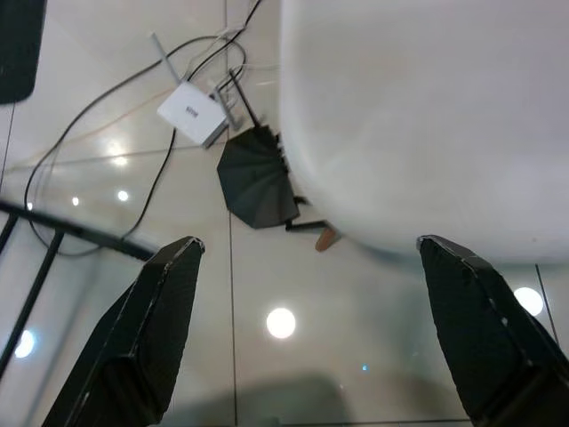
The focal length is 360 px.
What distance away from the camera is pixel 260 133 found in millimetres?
846

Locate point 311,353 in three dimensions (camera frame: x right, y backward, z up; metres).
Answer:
(0.047, -0.739, -0.290)

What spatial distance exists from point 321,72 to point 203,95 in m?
0.553

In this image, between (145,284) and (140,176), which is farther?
(140,176)

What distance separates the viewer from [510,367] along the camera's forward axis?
0.069 metres

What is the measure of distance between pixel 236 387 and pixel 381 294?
0.353 metres

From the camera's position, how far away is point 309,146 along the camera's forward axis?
37.9 centimetres

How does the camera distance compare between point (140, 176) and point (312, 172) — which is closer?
point (312, 172)

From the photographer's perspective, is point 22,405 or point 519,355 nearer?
point 519,355

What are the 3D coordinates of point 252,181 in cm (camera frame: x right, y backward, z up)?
(-8.1, -81.6, 6.3)

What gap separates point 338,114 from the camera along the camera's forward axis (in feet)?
1.257

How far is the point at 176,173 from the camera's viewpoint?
860mm

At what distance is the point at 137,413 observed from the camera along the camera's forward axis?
0.235ft

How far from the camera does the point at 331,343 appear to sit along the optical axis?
74.2cm

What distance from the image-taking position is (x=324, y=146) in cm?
37.7

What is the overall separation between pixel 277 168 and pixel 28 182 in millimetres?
624

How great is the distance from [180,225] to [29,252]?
0.354 metres

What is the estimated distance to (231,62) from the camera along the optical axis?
929 mm

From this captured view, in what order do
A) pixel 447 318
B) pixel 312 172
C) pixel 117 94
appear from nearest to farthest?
pixel 447 318 → pixel 312 172 → pixel 117 94

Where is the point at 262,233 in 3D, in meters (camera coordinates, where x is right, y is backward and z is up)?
(-0.057, -0.810, -0.051)

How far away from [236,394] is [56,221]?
48.1cm

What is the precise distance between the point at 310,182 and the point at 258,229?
0.447 metres

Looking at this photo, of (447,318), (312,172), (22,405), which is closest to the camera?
(447,318)
